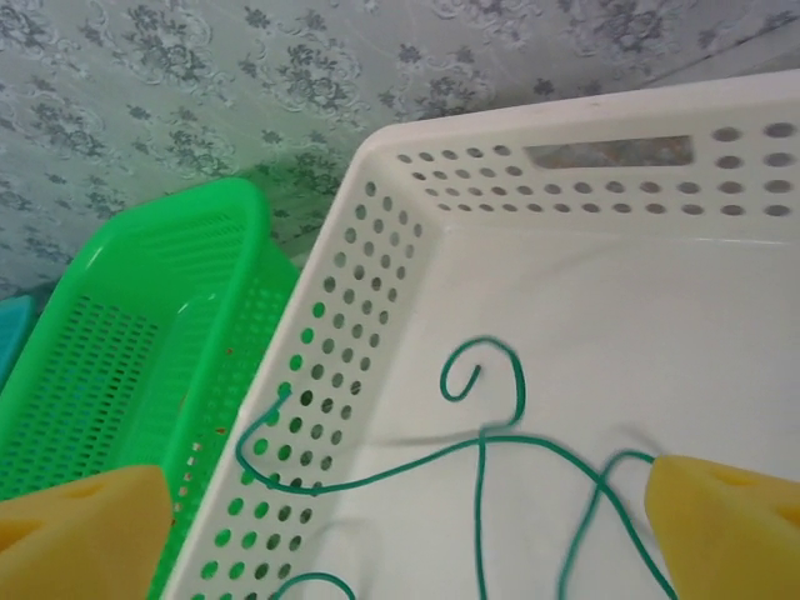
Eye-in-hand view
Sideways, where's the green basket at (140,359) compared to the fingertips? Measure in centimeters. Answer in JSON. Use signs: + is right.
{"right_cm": -23.7}
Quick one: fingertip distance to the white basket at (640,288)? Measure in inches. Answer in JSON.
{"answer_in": 7.1}
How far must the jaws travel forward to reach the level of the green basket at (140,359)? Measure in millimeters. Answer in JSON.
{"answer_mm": 307}
